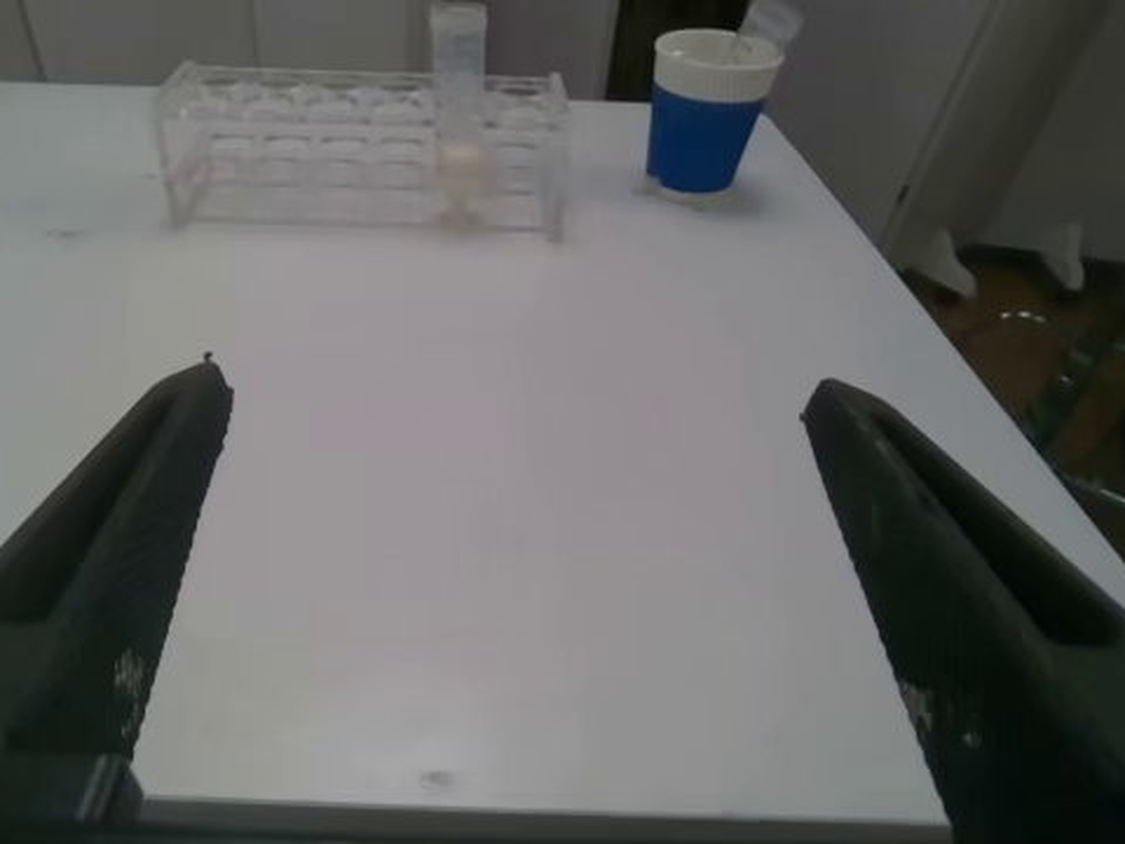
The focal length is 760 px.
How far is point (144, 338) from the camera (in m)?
0.38
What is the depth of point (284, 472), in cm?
31.1
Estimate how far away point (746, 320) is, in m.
0.40
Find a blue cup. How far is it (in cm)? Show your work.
Pixel: (718, 71)
Edge pixels: (651, 109), (756, 118)
Size in the image = √((756 - 651)² + (118 - 109)²) = 105 px
True size ≈ 6.4 cm
Depth = focal length · true size / size in the image = 760 · 6.4 / 105 = 46.3 cm
